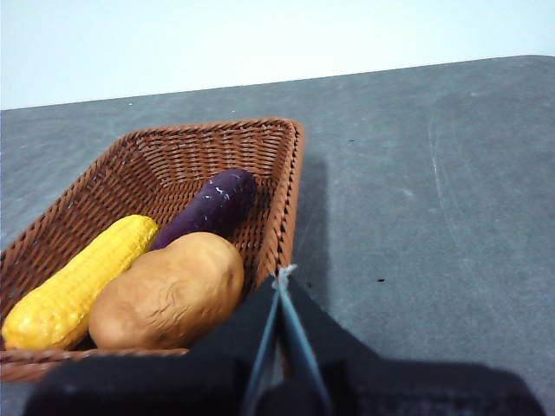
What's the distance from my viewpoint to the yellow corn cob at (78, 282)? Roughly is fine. about 0.24 m
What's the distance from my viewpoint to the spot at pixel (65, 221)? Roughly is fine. about 0.31 m
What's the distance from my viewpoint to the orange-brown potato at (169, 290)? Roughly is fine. about 0.21 m
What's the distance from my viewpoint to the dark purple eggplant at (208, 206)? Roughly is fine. about 0.30 m
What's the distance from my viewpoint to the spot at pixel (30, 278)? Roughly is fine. about 0.27 m
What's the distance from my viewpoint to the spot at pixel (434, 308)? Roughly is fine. about 0.26 m
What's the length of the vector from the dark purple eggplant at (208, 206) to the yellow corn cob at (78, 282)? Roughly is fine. about 0.10 m
